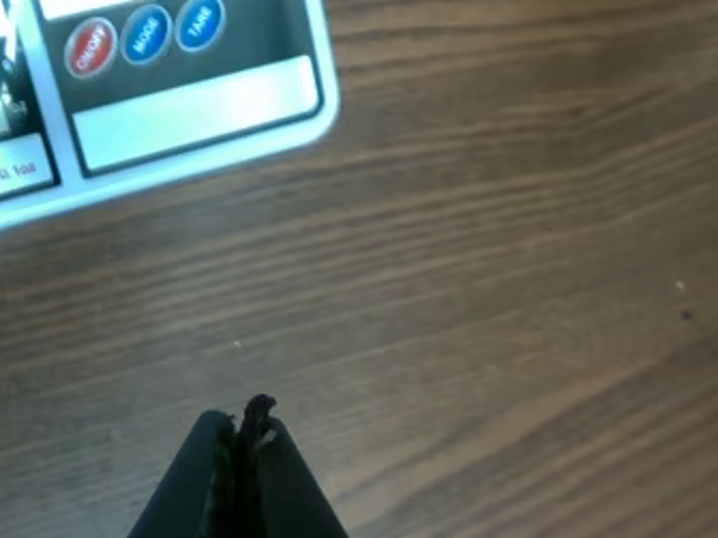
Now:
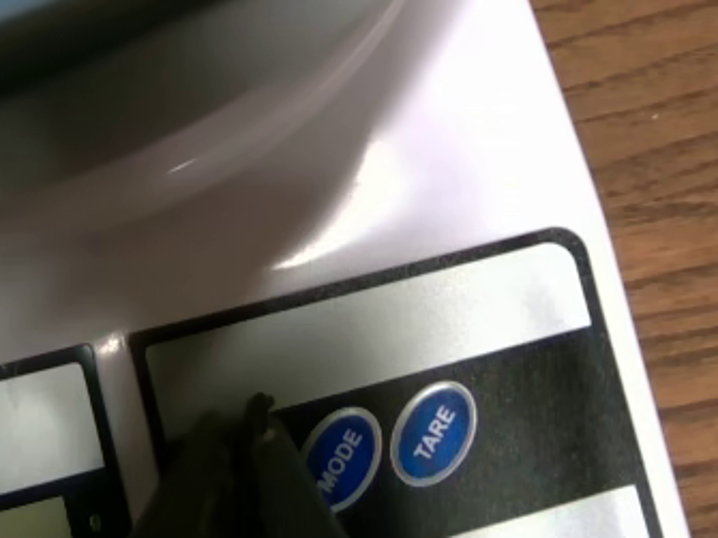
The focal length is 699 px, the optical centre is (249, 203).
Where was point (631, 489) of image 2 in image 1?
[306, 57]
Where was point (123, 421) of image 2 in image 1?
[19, 8]
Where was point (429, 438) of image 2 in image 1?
[197, 24]
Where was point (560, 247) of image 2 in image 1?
out of view
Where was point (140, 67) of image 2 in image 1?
out of view
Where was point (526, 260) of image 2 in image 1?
out of view
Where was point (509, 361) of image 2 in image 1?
out of view
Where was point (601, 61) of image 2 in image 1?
out of view
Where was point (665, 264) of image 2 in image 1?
out of view
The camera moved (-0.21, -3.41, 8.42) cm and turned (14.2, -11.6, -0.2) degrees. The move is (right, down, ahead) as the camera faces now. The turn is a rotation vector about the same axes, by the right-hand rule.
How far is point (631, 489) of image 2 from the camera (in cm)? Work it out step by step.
Match in image 1: (306, 57)
Lens distortion: small
Corrected for the turn = (306, 57) rotated by (-14.2, 11.6, 0.2) degrees = (451, 231)
Parallax in y = 231 − 489 = -258 px
Pixels from centre = 231 − 203 = 28 px
Depth = (focal length × move down − pixels from centre × move ahead) / parallax = (699 × (-3.41) − 28 × 8.42) / (-258) = (-2383.59 − 235.76) / (-258) = -2619.35 / (-258) = 10.2 cm
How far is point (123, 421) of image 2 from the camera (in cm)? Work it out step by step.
Match in image 1: (19, 8)
Lens distortion: small
Corrected for the turn = (19, 8) rotated by (-14.2, 11.6, 0.2) degrees = (174, 190)
Parallax in y = 190 − 421 = -231 px
Pixels from centre = 190 − 203 = -13 px
Depth = (focal length × move down − pixels from centre × move ahead) / parallax = (699 × (-3.41) − (-13) × 8.42) / (-231) = (-2383.59 − (-109.46)) / (-231) = -2274.13 / (-231) = 9.8 cm
